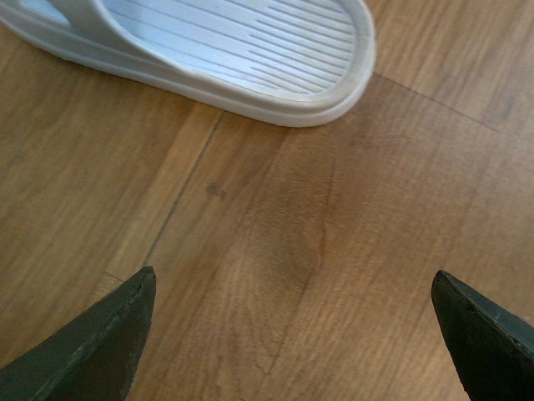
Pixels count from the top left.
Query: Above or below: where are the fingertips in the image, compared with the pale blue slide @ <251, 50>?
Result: below
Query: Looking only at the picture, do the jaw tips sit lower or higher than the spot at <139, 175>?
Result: lower
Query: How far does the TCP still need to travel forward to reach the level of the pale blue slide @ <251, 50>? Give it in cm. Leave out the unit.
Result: 13.0
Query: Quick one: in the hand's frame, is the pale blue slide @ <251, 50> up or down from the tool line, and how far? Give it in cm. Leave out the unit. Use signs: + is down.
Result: -5.1
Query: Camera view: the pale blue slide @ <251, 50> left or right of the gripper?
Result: left
